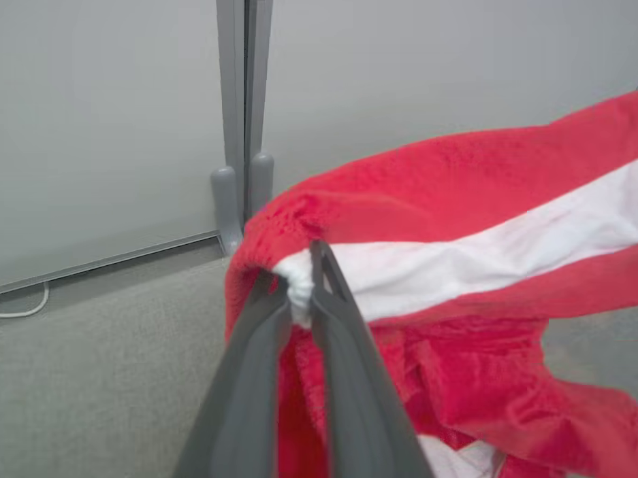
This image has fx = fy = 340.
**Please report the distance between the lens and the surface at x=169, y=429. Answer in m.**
0.196 metres

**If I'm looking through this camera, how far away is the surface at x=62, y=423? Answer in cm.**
19.0 centimetres

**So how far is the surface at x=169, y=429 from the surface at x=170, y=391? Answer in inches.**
0.9 inches

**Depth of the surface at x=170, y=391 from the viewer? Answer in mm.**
208 millimetres

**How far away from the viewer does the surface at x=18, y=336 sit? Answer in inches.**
8.6 inches

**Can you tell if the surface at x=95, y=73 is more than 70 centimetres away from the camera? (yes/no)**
No

